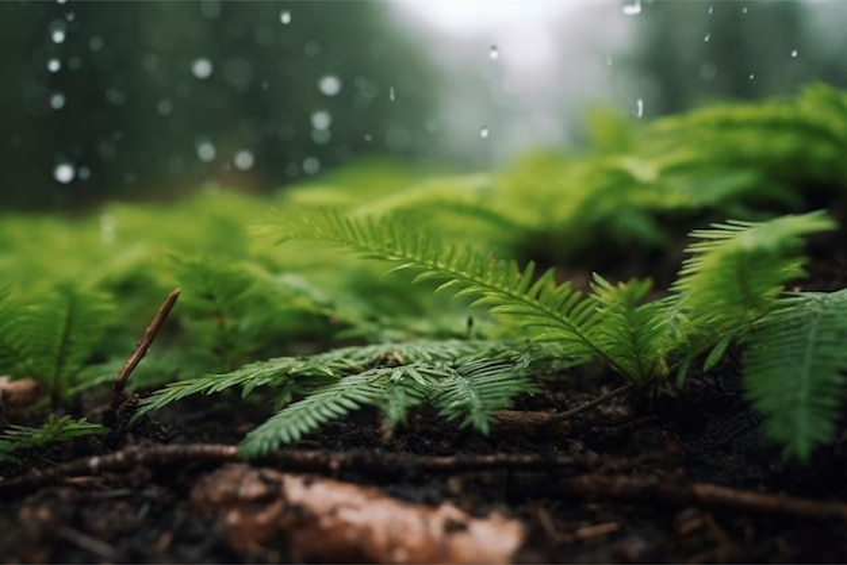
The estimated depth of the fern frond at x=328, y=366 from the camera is 267 mm.
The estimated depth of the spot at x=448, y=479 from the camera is 231 mm.
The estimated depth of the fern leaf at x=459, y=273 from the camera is 247 mm.
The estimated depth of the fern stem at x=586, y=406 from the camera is 252 mm.
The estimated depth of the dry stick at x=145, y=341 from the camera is 267 mm.
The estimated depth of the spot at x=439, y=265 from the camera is 251 mm.
